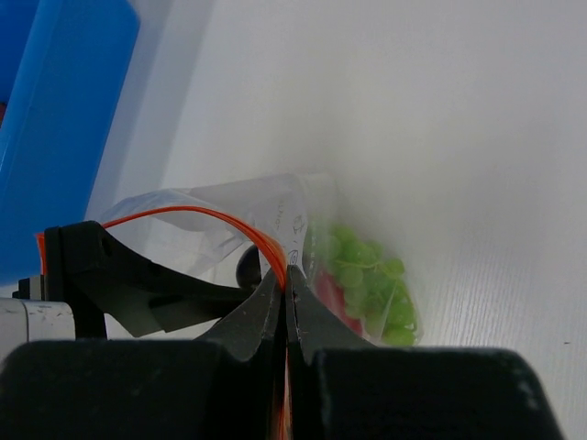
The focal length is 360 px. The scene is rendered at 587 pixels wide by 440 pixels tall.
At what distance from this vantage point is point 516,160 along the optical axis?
0.31 meters

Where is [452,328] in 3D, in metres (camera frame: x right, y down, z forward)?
(0.137, 0.091, 0.308)

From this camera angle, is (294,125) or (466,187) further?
(294,125)

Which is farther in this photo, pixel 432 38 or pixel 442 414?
pixel 432 38

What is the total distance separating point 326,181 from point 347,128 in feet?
0.18

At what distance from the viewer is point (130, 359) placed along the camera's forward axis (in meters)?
0.03

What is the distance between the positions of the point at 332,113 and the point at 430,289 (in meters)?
0.19

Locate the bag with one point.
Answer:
(202, 220)

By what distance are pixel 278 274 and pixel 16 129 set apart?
30.3 cm

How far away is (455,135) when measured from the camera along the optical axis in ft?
1.07

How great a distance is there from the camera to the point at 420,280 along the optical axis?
12.55 inches

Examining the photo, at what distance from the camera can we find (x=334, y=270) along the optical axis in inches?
12.72

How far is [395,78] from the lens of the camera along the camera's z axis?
1.136 ft

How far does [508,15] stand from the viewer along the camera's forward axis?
0.33 m

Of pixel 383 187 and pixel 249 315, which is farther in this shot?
pixel 383 187

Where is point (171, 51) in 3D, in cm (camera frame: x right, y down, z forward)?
(-14.2, -20.1, 41.8)

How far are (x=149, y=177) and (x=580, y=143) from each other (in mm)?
418

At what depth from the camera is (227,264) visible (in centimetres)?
36.5
